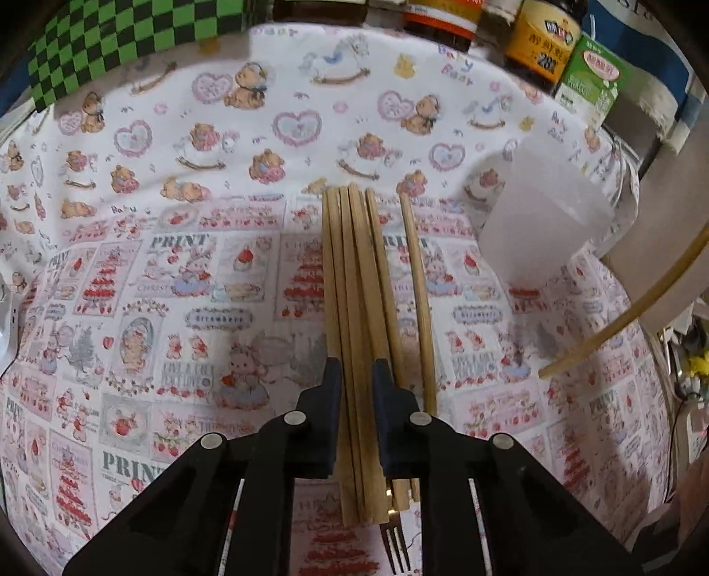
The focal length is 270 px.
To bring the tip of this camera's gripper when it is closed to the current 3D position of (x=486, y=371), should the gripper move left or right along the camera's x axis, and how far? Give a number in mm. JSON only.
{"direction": "right", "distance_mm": 87}

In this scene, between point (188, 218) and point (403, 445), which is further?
point (188, 218)

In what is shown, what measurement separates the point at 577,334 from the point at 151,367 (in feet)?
1.095

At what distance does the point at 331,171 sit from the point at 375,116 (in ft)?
0.199

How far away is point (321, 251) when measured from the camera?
19.1cm

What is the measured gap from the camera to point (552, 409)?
0.477ft

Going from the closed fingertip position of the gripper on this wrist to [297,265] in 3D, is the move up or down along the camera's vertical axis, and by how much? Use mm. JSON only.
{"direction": "up", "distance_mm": 55}

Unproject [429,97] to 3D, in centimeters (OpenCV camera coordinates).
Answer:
(5.8, -14.9, 15.9)

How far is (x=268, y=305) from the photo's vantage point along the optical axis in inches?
6.34

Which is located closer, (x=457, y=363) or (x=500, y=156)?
(x=457, y=363)

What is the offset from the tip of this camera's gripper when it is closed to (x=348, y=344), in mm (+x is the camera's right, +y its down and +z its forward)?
(-2, -8, 19)

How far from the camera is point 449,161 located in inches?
8.49

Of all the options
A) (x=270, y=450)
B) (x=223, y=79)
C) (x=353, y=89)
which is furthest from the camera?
(x=353, y=89)

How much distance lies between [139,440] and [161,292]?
0.323 ft

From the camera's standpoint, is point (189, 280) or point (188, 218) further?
point (188, 218)

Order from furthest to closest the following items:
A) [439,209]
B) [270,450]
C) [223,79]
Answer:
[439,209] > [223,79] > [270,450]

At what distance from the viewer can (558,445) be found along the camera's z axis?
130 mm

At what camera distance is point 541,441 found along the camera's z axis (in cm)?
13.2

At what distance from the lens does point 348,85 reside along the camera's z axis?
0.146 meters

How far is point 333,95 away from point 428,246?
0.138 meters

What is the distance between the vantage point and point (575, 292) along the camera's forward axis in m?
0.219

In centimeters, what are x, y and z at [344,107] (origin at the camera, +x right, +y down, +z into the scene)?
(-0.6, -13.5, 16.1)

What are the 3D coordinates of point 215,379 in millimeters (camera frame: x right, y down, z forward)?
(-75, 46, 130)

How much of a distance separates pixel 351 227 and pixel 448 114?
0.125 m

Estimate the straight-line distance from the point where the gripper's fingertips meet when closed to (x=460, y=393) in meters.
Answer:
0.071

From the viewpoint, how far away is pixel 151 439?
0.337 ft

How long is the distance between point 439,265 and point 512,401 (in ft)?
0.376
